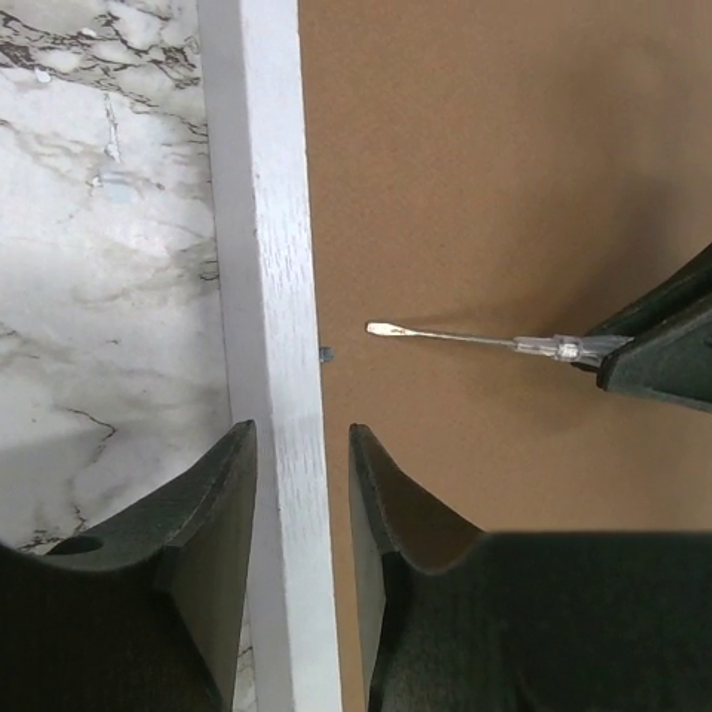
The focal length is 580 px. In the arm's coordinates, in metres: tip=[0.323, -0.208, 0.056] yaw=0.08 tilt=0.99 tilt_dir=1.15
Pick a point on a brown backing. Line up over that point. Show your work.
Brown backing: pixel (522, 159)
Where the gripper would land: (265, 427)
Offset right in the image ~ 0.119 m
Offset up in the image ~ 0.096 m
Image right, in the arm's axes = (cos(yaw), sin(yaw)) = (cos(0.08), sin(0.08)) = (0.997, 0.080)
Image up, in the arm's axes = (-sin(yaw), cos(yaw)) = (-0.080, 0.997)
Move = offset right * image right + offset up * image up = 0.119 * (0.997, 0.080) + 0.096 * (-0.080, 0.997) = (0.111, 0.105) m
Goal = tip + move = (0.323, -0.208) + (0.111, 0.105) = (0.434, -0.103) m
Length of the move = sqrt(0.111**2 + 0.105**2) = 0.153 m
Lined up to begin with (within 0.02 m)? 0.153 >= 0.02, so no
